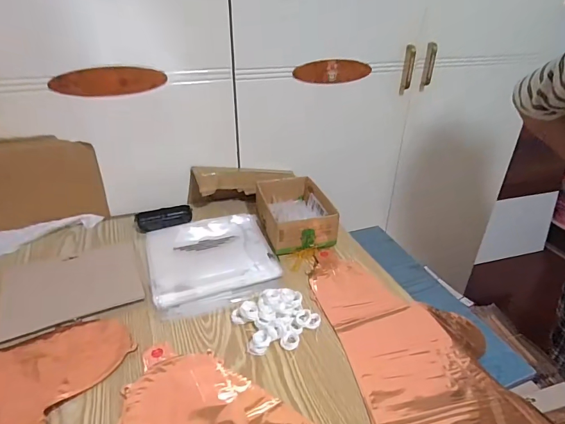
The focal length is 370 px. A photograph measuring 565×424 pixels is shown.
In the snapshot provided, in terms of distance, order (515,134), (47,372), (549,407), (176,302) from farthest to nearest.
(515,134)
(549,407)
(176,302)
(47,372)

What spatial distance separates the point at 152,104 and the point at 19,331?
466 millimetres

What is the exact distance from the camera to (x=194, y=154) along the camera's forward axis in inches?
33.80

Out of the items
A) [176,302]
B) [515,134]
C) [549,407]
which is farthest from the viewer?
[515,134]

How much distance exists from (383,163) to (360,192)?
11.3cm

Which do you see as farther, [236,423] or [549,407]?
[549,407]

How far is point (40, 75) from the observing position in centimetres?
68.0

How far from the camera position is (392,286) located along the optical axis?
0.626 m

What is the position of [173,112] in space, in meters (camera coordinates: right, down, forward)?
(-0.231, -0.211, 0.799)

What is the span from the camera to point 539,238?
218.4 cm

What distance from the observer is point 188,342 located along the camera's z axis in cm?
53.1

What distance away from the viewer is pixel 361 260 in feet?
2.240

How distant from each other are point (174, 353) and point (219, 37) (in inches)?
23.34

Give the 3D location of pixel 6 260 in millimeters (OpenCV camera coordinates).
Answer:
(-491, 87, 680)

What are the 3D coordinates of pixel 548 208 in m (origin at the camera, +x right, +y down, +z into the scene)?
(1.571, -0.018, 2.133)

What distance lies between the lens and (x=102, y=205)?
860 mm

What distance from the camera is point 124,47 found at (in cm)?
70.8

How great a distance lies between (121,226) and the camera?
788 mm

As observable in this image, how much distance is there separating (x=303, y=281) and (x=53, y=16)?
24.70 inches

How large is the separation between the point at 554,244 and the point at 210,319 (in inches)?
90.59

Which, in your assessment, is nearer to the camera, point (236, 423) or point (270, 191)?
point (236, 423)

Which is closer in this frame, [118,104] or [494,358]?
[494,358]

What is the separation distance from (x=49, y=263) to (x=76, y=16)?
17.17 inches
